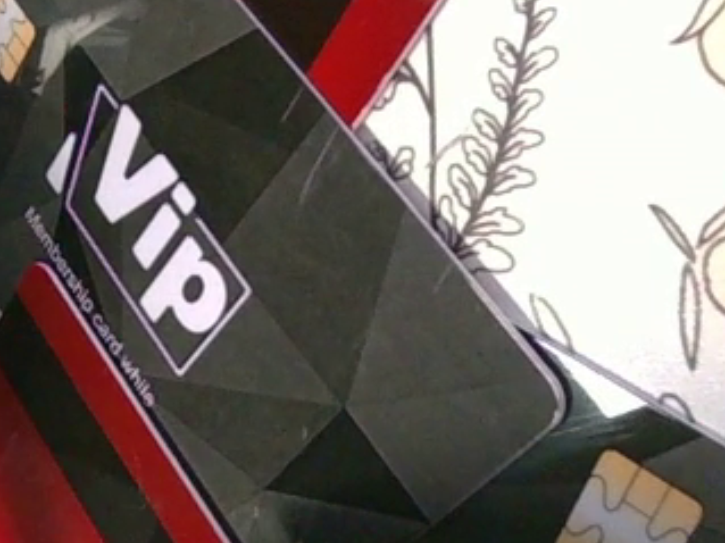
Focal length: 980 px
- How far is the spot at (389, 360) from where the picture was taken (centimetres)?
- The spot at (389, 360) lies at roughly 8.9 centimetres from the camera.
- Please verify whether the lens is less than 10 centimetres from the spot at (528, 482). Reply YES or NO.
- YES
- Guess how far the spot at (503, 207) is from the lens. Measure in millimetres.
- From the viewpoint of this photo, the spot at (503, 207) is 82 millimetres away.
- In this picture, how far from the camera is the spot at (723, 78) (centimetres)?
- From where the picture was taken, the spot at (723, 78) is about 7.1 centimetres away.
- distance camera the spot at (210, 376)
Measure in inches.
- The spot at (210, 376) appears at a camera distance of 4.0 inches.
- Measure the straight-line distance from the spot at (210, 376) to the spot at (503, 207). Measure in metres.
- The distance of the spot at (210, 376) from the spot at (503, 207) is about 0.037 metres.
